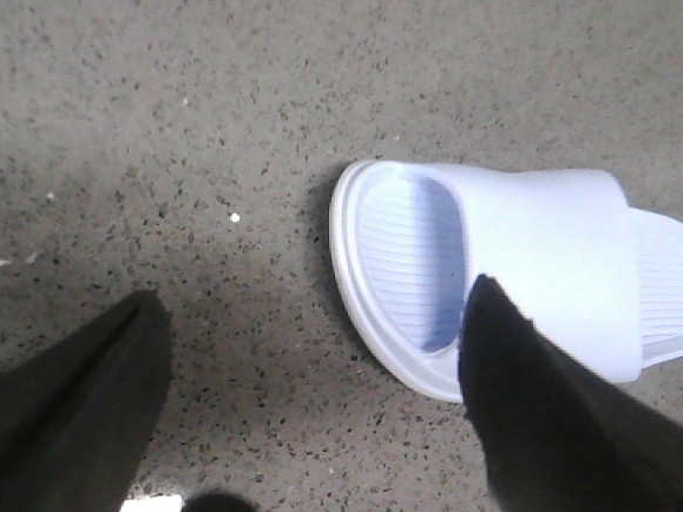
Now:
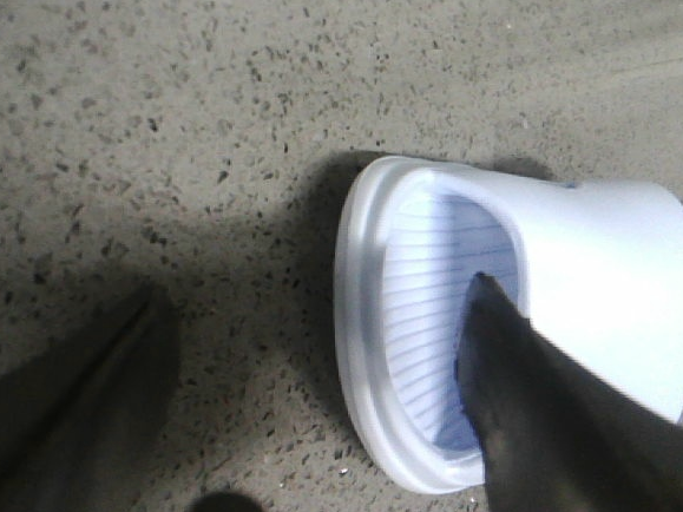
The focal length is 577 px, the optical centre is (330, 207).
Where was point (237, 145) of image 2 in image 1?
[273, 154]
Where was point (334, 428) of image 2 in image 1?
[350, 339]
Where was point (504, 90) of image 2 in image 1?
[492, 124]
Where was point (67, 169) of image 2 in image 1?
[176, 162]
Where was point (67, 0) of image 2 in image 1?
[177, 81]
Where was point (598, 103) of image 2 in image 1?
[602, 134]
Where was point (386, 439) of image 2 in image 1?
[370, 325]
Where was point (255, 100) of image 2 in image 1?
[285, 129]
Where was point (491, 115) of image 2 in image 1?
[480, 141]
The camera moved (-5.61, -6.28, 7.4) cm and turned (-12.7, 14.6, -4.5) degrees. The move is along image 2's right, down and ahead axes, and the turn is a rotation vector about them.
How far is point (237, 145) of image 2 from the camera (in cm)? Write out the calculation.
Same point in image 1: (273, 154)
Lens distortion: small
Without the rotation = (273, 154) rotated by (12.7, -14.6, 4.5) degrees = (120, 1)
Parallax in y = 1 - 145 = -144 px
Pixels from centre = 1 - 207 = -206 px
Depth = (focal length * move down - pixels from centre * move ahead) / parallax = (577 * (-6.28) - (-206) * 7.4) / (-144) = (-3623.56 - (-1524.4)) / (-144) = -2099.16 / (-144) = 14.6 cm
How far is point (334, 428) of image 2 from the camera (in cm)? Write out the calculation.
Same point in image 1: (350, 339)
Lens distortion: small
Without the rotation = (350, 339) rotated by (12.7, -14.6, 4.5) degrees = (196, 205)
Parallax in y = 205 - 428 = -223 px
Pixels from centre = 205 - 207 = -2 px
Depth = (focal length * move down - pixels from centre * move ahead) / parallax = (577 * (-6.28) - (-2) * 7.4) / (-223) = (-3623.56 - (-14.8)) / (-223) = -3608.76 / (-223) = 16.2 cm
